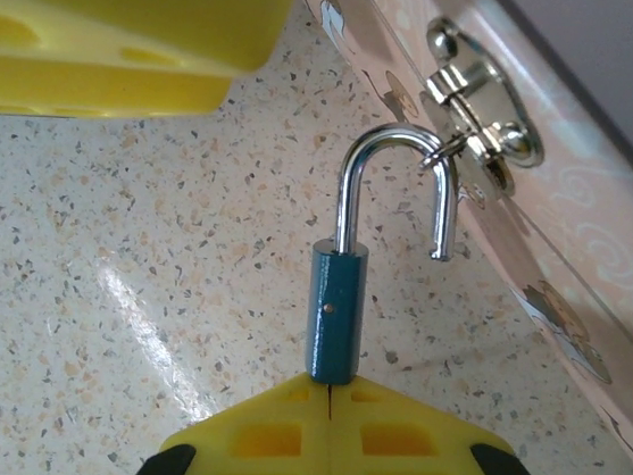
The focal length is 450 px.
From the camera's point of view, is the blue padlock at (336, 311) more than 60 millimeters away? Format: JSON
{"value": true}

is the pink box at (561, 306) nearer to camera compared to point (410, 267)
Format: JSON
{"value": true}

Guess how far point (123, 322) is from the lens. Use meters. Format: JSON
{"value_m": 0.143}

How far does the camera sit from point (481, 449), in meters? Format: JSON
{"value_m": 0.062}

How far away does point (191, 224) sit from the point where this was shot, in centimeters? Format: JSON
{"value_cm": 14.2}

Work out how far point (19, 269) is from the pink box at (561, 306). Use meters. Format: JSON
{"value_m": 0.162}

